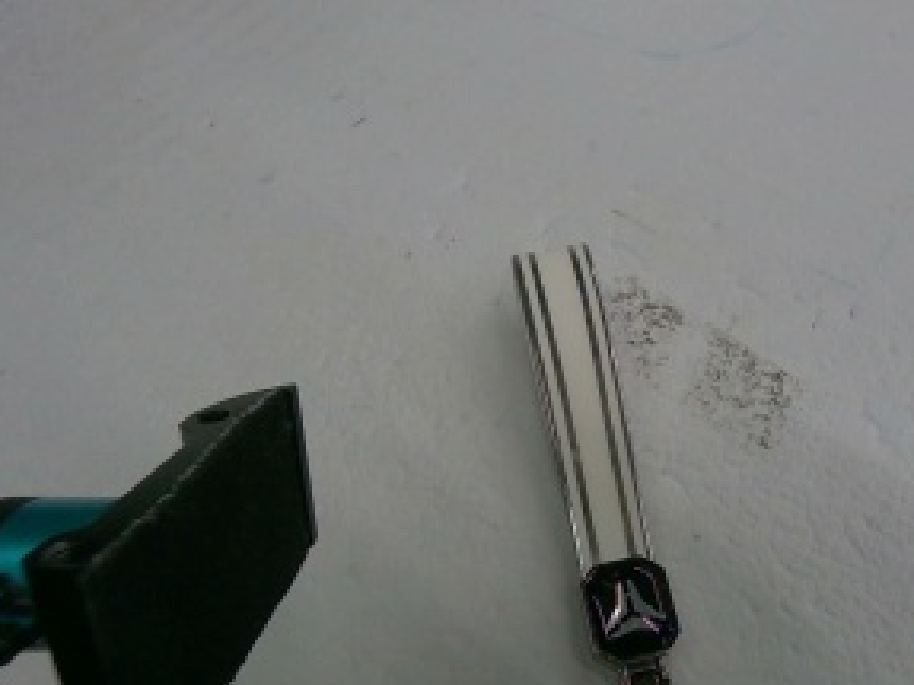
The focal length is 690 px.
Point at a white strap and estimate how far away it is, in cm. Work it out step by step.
Location: (574, 409)
Edges: (551, 256), (616, 558)
Size in the image = √((616 − 551)² + (558 − 256)²) = 309 px
Real size ≈ 6.6 cm
Depth = focal length × real size ÷ size in the image = 690 × 6.6 ÷ 309 = 14.7 cm
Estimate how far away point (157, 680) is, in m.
0.064
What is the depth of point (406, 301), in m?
0.170
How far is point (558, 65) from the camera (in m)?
0.215
